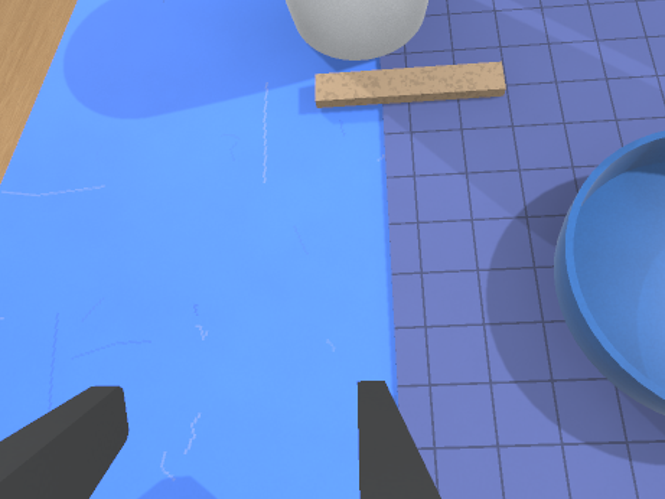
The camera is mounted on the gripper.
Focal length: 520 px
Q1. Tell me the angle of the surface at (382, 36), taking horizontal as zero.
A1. 82 deg.

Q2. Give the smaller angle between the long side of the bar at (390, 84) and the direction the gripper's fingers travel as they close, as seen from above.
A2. 1 deg.

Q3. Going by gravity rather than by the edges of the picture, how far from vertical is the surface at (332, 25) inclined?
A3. 6 deg.

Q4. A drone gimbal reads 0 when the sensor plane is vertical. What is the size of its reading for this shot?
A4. 66 deg.

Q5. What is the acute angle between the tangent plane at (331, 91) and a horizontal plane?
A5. 1 deg.

